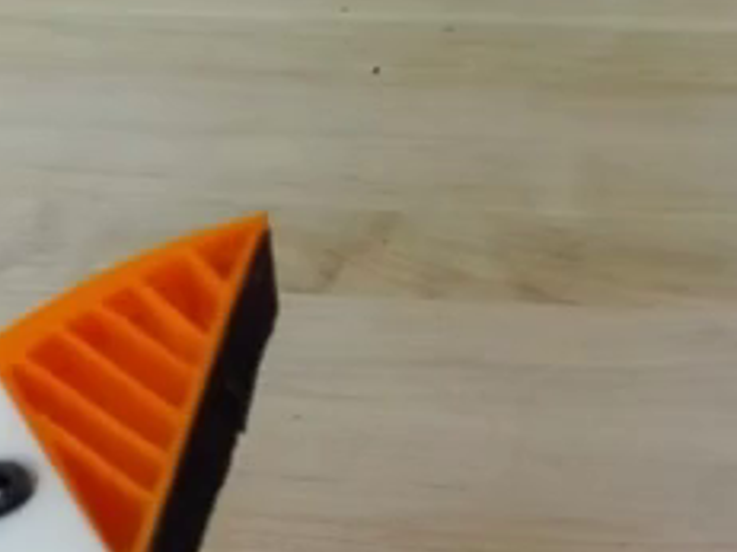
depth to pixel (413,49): 20.7 inches
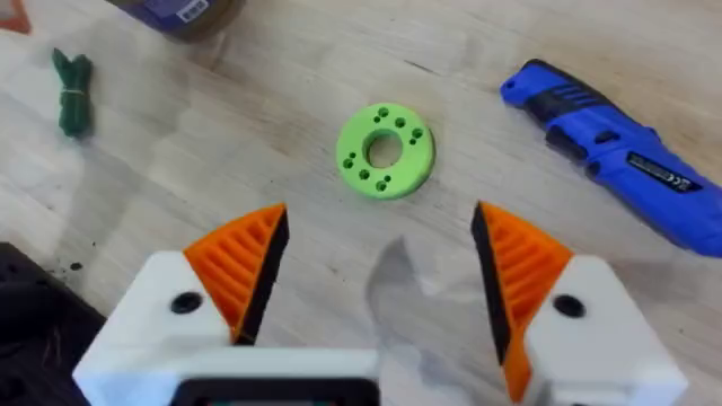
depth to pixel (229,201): 16.9 inches
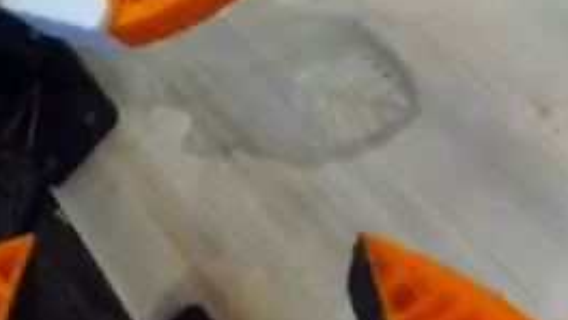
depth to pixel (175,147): 18.6 inches
